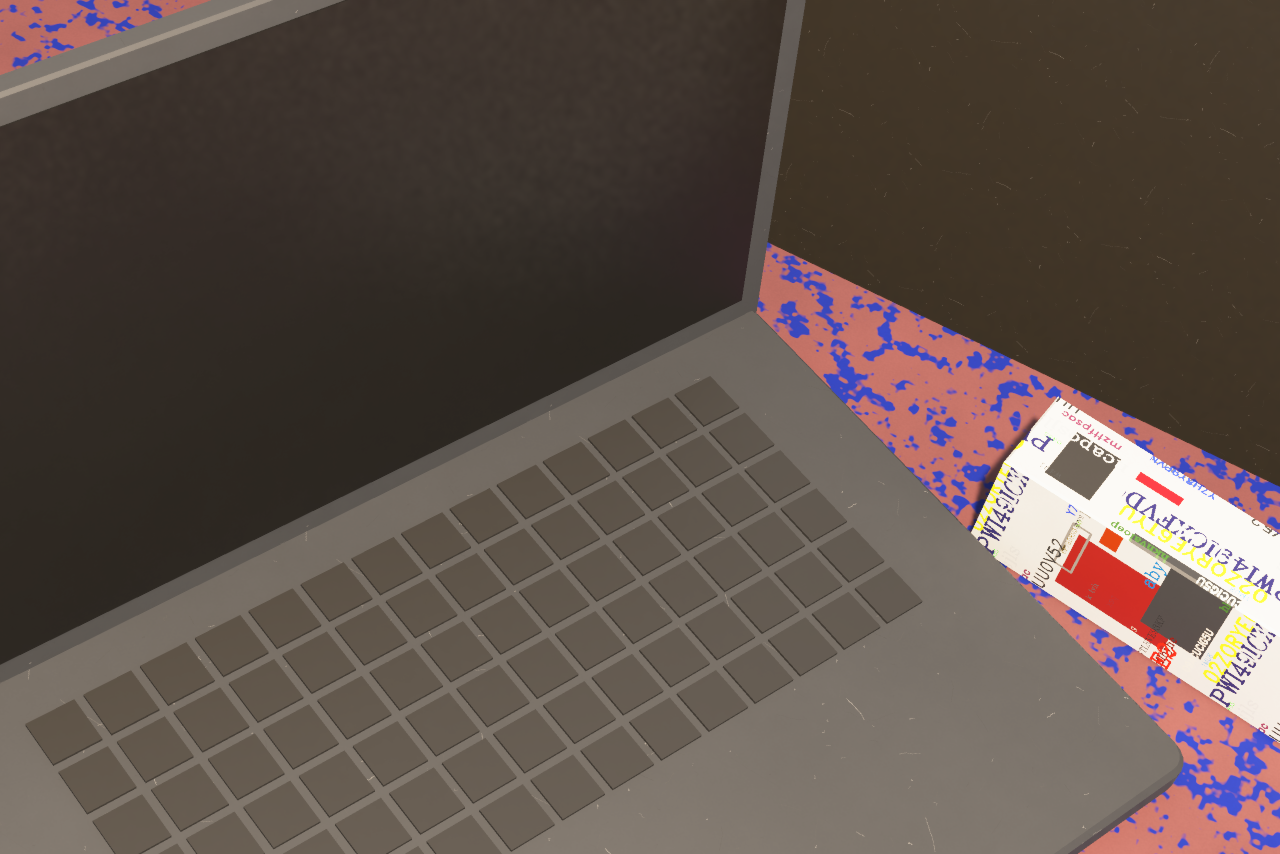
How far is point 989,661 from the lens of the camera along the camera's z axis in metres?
0.76

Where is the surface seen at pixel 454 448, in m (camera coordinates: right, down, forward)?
(-0.061, 0.007, 0.775)

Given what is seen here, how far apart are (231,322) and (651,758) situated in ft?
0.60

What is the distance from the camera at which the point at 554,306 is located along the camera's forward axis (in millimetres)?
763

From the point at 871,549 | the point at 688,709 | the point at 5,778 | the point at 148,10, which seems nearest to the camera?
the point at 5,778

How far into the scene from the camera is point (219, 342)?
26.32 inches

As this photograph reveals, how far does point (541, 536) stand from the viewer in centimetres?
76.3

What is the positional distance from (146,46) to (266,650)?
0.21 meters

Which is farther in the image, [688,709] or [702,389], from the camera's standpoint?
[702,389]

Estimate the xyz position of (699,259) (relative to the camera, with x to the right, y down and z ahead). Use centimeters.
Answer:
(2.0, -5.7, 80.1)

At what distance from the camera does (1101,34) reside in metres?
1.08

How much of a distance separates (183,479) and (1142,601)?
1.023 feet

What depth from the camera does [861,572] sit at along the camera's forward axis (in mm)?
775

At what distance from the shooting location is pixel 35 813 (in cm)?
67.2

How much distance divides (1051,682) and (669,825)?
14.1cm

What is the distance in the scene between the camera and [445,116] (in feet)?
2.21

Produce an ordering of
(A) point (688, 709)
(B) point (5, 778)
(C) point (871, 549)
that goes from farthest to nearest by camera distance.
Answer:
(C) point (871, 549) → (A) point (688, 709) → (B) point (5, 778)

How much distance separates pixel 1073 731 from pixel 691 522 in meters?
0.14

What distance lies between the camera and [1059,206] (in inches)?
45.40

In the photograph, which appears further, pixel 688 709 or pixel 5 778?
pixel 688 709

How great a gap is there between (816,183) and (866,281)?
6.4cm

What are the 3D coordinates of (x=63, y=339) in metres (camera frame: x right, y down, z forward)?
(-0.153, -0.023, 0.628)
